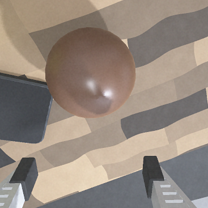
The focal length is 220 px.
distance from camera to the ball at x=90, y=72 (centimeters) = 13
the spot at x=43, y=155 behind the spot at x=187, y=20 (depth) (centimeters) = 6
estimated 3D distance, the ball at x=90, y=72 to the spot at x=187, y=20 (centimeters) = 11
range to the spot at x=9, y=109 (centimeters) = 20
